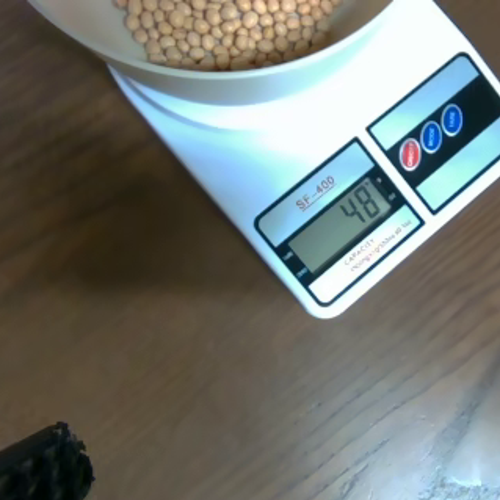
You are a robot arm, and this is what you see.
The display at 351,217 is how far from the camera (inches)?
9.9 in
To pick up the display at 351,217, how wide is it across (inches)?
0.8 in
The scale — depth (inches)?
9.9 in
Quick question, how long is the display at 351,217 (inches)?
2.0 in
